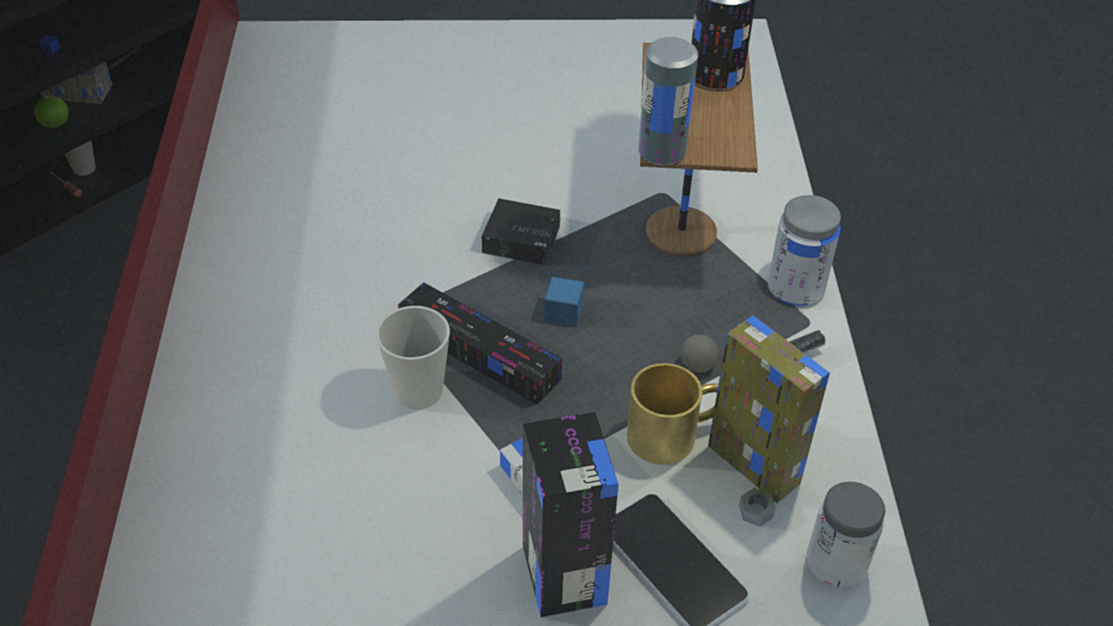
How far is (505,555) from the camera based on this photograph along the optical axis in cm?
126.7

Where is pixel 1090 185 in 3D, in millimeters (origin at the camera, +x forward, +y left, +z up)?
(2777, -1171, 279)

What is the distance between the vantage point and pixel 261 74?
1819 mm

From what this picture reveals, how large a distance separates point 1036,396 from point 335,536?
1.551 metres

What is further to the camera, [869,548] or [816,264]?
[816,264]

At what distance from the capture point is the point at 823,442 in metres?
1.374

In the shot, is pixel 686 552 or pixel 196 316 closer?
pixel 686 552

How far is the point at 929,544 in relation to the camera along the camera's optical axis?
212.2 centimetres

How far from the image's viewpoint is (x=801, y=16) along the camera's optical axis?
3216 mm

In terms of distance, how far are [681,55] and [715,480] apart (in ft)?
1.453

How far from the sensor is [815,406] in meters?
1.230

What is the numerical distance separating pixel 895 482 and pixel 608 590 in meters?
1.136

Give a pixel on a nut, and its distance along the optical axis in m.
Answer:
[760,500], 1.310 m

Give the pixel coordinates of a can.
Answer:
(667,100)

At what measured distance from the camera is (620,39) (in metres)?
1.897

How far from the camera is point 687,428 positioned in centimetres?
131.5

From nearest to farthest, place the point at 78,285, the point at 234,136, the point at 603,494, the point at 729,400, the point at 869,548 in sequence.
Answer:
the point at 603,494 < the point at 869,548 < the point at 729,400 < the point at 234,136 < the point at 78,285

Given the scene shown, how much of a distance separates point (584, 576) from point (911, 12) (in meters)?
2.457

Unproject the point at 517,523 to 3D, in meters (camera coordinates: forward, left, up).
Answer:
(1.294, 0.040, -0.215)
